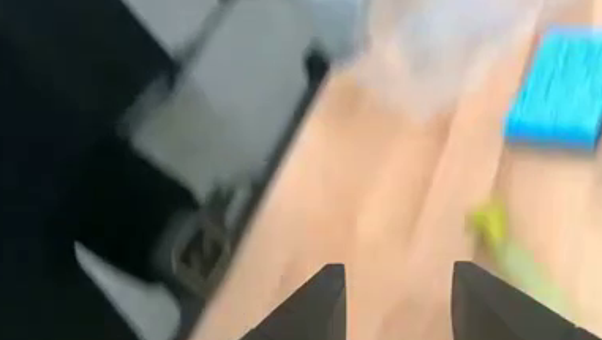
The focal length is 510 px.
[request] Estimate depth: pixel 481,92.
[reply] 41 centimeters
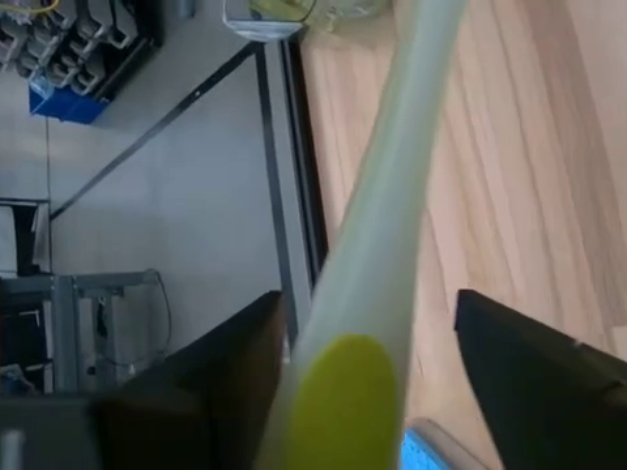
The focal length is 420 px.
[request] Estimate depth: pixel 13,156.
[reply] 490 centimeters
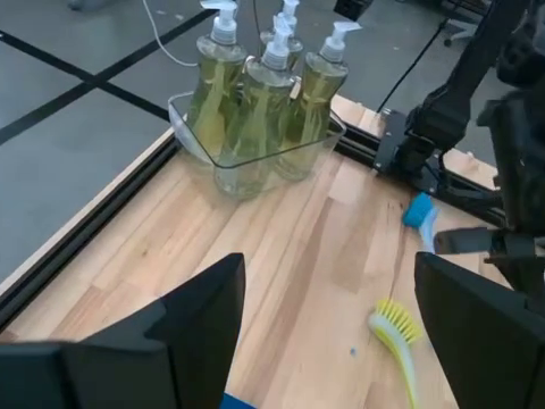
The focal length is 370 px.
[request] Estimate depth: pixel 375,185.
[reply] 65 centimeters
